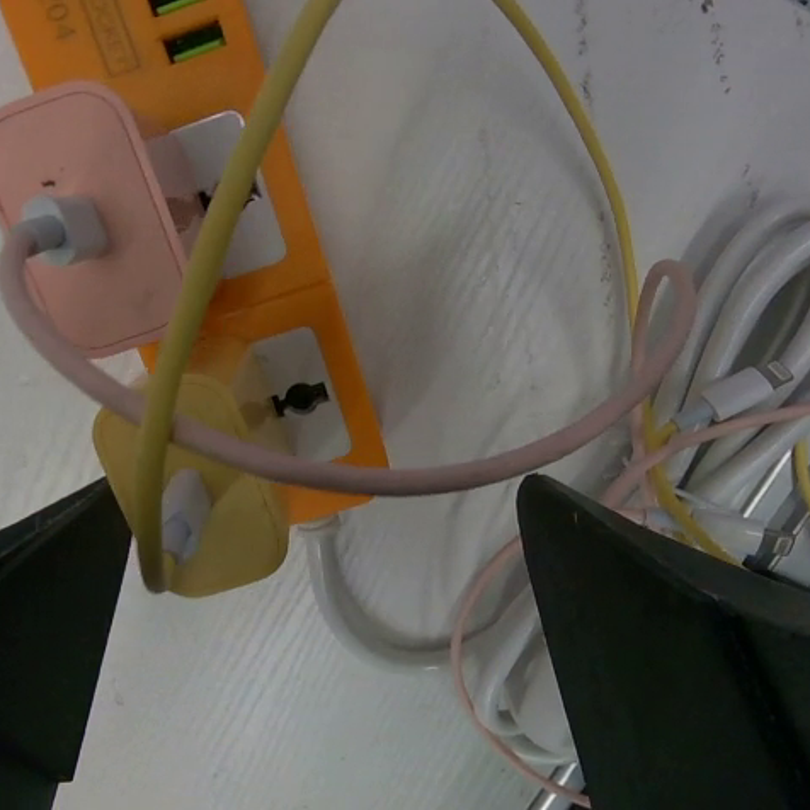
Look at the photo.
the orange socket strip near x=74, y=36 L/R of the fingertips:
left
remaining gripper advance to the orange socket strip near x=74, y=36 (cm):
6.6
